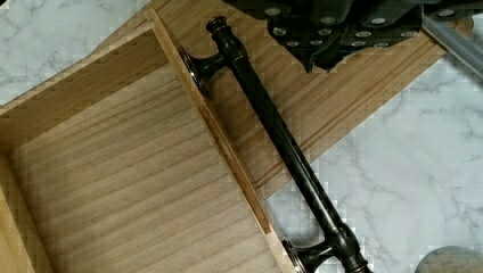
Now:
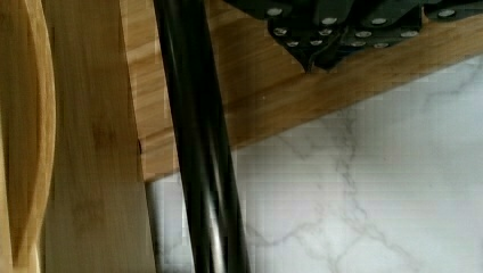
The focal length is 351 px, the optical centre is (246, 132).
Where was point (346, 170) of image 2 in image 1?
[356, 164]
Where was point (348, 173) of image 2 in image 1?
[357, 165]
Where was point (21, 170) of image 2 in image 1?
[251, 202]
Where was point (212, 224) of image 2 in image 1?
[318, 202]
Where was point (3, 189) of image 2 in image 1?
[251, 210]
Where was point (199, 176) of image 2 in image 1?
[306, 186]
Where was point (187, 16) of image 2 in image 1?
[277, 125]
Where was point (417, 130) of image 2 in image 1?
[382, 135]
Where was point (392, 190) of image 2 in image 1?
[380, 166]
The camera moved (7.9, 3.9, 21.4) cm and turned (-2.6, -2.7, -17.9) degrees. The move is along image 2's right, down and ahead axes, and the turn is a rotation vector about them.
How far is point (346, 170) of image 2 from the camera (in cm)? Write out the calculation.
In image 1: (356, 164)
Lens distortion: small
Corrected for the turn = (356, 164) rotated by (2.6, 2.7, 17.9) degrees = (361, 184)
Parallax in x = 361 − 346 = 15 px
Pixels from centre = 361 − 246 = 115 px
Depth = (focal length × move right − pixels from centre × move ahead) / parallax = (351 × 7.9 − 115 × 21.4) / 15 = (2772.9 − 2461) / 15 = 311.9 / 15 = 20.8 cm
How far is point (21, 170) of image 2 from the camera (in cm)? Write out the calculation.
In image 1: (251, 202)
Lens distortion: small
Corrected for the turn = (251, 202) rotated by (2.6, 2.7, 17.9) degrees = (248, 187)
Parallax in x = 248 − 21 = 227 px
Pixels from centre = 248 − 246 = 2 px
Depth = (focal length × move right − pixels from centre × move ahead) / parallax = (351 × 7.9 − 2 × 21.4) / 227 = (2772.9 − 42.8) / 227 = 2730.1 / 227 = 12.0 cm
